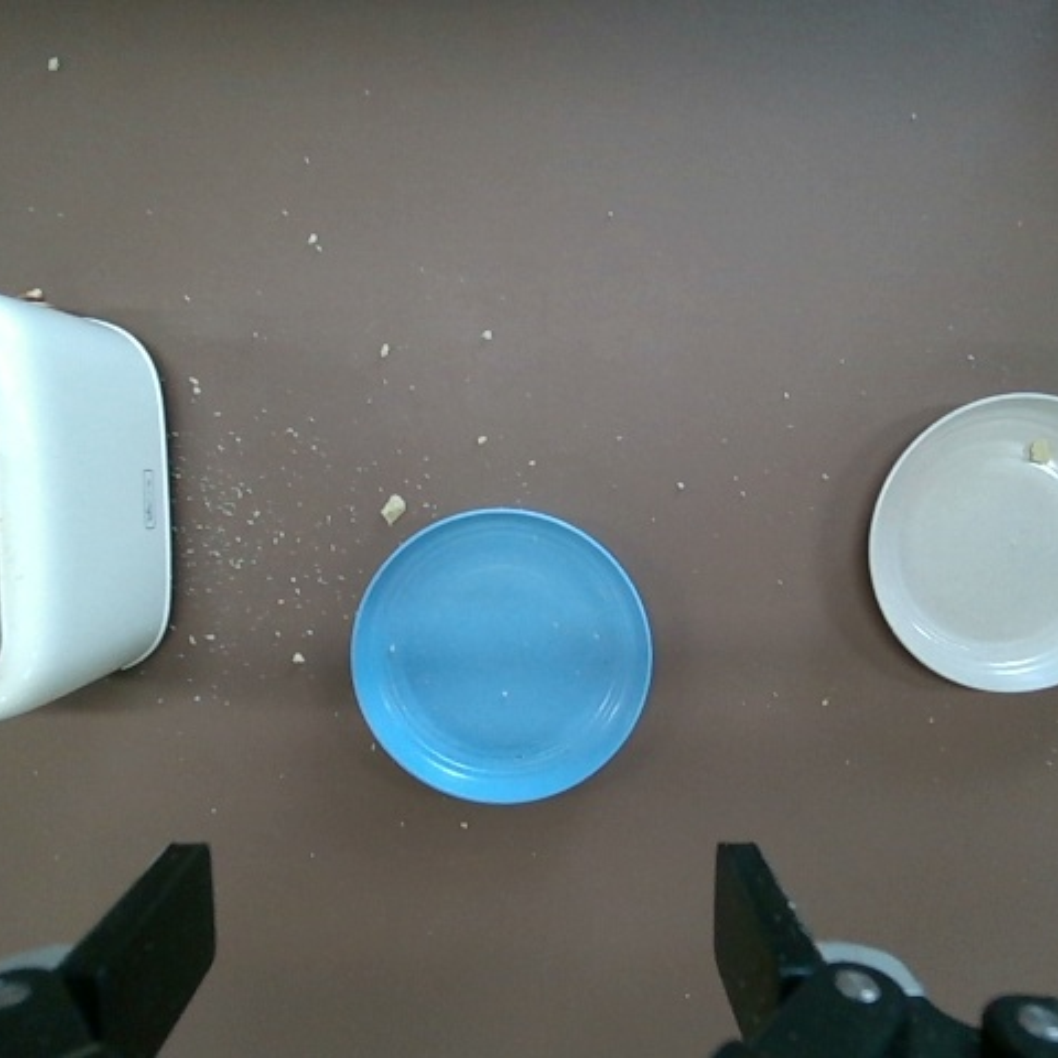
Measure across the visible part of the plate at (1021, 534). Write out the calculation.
Actual size ≈ 19.7 cm
Edges: (1018, 395), (1018, 691)
Size in the image = 691 − 395 = 296 px
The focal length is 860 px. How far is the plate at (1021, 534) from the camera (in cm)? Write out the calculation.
Distance from the camera = focal length × actual size / size in the image = 860 × 19.7 / 296 = 57.2 cm
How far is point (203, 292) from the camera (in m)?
0.566
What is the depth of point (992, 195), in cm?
56.2
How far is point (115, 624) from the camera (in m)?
0.496
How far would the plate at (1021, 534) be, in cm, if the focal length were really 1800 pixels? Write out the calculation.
Distance from the camera = focal length × actual size / size in the image = 1800 × 19.7 / 296 = 119.8 cm
